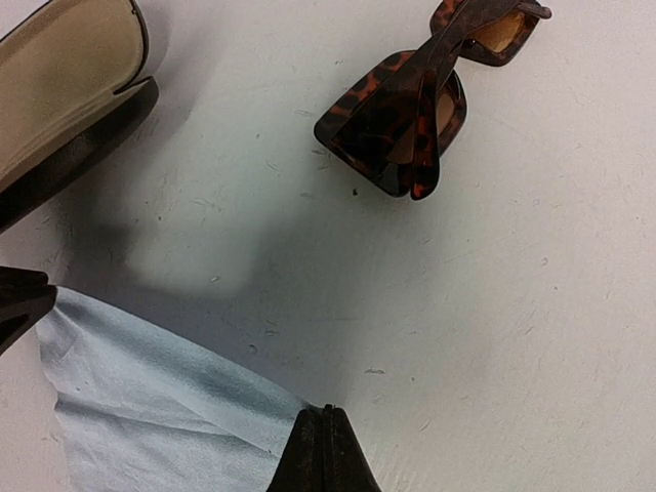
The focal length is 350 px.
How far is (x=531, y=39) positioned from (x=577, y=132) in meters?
0.055

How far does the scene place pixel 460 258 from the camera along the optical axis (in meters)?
0.130

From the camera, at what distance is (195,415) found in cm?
12.4

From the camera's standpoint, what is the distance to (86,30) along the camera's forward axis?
0.120 meters

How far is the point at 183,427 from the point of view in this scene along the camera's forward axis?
127 mm

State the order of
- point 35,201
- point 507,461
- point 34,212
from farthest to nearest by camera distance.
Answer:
point 34,212 > point 507,461 > point 35,201

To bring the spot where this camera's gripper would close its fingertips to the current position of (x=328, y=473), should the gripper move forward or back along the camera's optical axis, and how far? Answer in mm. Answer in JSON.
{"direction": "back", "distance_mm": 29}

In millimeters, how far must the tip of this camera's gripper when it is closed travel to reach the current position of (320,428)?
13

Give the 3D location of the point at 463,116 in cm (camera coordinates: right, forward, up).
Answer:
(6.0, 13.2, 5.4)

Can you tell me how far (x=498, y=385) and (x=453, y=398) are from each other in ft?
0.067

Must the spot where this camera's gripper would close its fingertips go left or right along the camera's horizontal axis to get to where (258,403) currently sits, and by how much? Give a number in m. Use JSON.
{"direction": "left", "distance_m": 0.023}

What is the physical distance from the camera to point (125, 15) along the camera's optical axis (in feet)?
0.386

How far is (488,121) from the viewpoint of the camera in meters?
0.135

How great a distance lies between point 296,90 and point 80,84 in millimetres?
108

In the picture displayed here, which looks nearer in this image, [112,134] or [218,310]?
[112,134]

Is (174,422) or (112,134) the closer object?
(112,134)

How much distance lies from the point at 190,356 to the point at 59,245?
9.0cm

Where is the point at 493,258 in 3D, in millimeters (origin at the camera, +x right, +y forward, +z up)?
(69, 130, -5)

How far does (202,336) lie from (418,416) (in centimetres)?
9.2

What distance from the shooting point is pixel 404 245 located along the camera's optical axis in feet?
0.433

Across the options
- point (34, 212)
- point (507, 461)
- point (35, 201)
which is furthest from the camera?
point (34, 212)

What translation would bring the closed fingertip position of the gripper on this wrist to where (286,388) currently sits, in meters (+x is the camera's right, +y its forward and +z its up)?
(-0.014, 0.035, -0.004)

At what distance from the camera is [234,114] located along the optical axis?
0.140m

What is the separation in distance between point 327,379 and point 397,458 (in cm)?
4.6

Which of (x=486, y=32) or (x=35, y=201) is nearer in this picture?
(x=35, y=201)

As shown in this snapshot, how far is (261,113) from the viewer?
0.139 metres

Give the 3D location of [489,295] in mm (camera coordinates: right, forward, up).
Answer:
(67, 129, -19)
